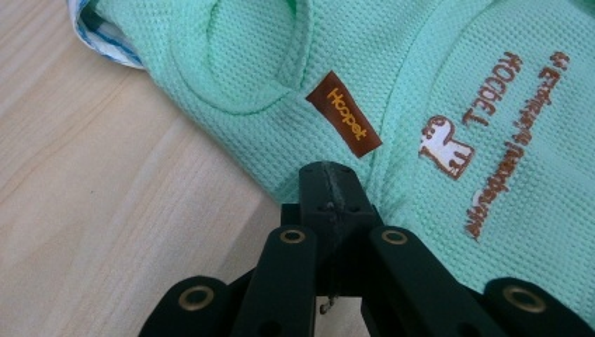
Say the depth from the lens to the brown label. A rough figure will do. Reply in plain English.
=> 11 cm or so.
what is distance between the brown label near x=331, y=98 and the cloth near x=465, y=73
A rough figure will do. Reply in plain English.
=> Roughly 7 cm in a straight line.
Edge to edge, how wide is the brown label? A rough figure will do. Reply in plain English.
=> 1 cm or so.
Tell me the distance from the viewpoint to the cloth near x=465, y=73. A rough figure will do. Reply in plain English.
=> Depth: 13 cm.
